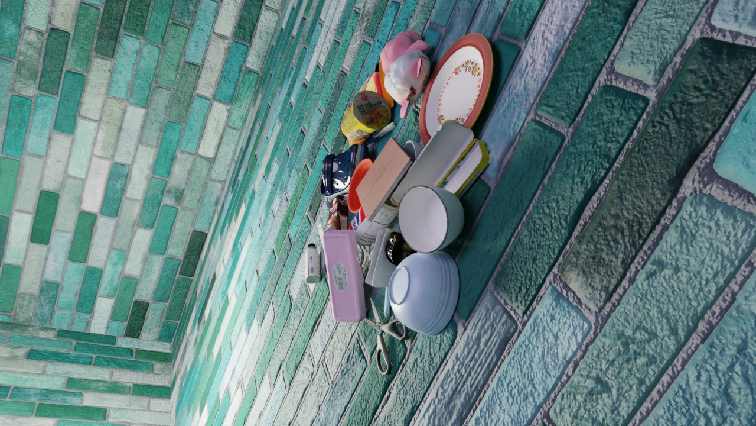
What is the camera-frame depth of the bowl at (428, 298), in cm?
93.5
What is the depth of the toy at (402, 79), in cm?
118.3
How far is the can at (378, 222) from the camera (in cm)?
115.6
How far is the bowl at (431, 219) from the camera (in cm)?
92.0
